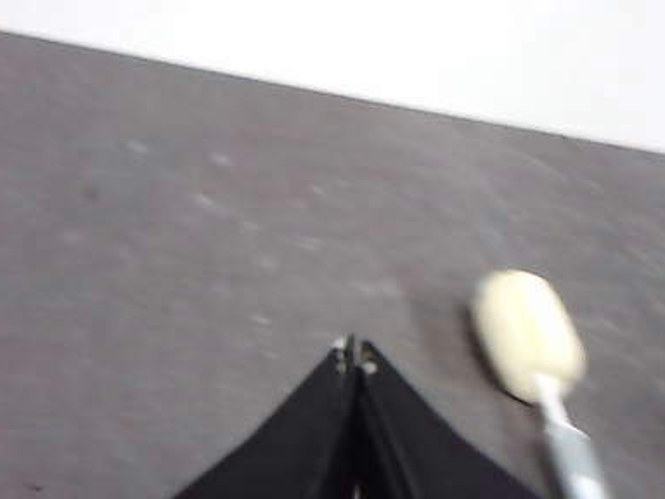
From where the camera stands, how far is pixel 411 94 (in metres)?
0.810

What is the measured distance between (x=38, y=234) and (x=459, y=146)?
433mm

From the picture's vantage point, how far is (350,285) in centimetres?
52.1

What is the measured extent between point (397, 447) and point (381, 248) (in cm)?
47.7

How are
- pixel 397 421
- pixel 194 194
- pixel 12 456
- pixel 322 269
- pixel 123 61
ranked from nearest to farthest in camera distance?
pixel 397 421 → pixel 12 456 → pixel 322 269 → pixel 194 194 → pixel 123 61

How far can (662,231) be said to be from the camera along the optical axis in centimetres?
73.1

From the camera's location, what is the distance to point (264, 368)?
432 millimetres

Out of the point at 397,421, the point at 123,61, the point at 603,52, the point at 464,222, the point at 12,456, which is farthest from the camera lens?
the point at 603,52

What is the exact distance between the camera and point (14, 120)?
0.581 meters

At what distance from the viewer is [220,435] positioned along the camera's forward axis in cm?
38.5

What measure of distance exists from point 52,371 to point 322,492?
32.4 cm

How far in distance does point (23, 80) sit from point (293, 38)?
250mm

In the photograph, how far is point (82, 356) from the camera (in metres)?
0.404

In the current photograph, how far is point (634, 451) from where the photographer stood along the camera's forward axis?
45.9cm

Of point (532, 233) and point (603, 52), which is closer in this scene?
point (532, 233)

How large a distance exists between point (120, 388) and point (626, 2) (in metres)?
0.650

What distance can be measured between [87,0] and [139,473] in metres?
0.491

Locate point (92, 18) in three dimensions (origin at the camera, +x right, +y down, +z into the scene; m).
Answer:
(-0.217, -0.210, 0.712)

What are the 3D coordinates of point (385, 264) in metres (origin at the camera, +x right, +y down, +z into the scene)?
(0.037, 0.010, 0.553)

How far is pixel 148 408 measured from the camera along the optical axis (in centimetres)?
38.7

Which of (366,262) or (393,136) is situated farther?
(393,136)

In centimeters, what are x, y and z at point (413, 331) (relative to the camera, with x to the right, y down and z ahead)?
(5.1, 5.2, 49.5)
